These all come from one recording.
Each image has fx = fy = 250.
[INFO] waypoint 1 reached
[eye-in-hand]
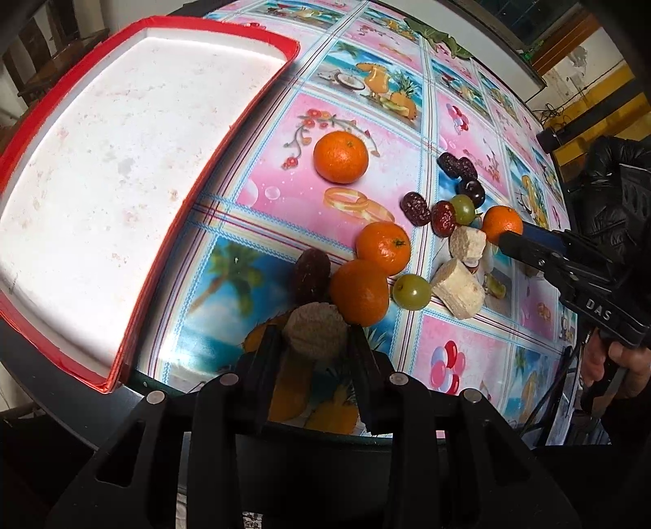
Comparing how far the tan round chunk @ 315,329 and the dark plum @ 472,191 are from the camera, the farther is the dark plum.
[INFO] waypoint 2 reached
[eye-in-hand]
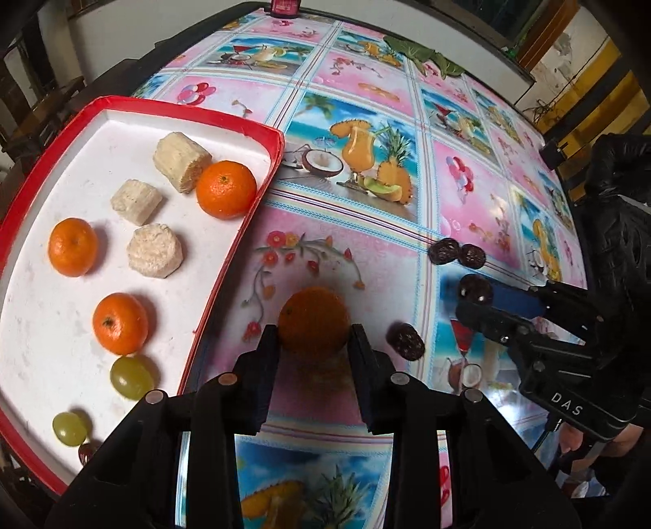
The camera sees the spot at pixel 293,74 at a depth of 23 cm.
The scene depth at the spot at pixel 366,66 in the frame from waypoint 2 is 27 cm.
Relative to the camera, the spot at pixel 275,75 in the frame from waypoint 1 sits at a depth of 15 cm.
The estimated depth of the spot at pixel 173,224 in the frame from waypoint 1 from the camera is 11 cm.
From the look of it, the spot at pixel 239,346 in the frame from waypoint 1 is 13 cm from the camera.
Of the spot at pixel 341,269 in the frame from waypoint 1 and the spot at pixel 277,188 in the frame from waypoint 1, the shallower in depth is the spot at pixel 341,269 in the frame from waypoint 1.
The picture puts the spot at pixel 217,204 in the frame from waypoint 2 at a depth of 13 cm.
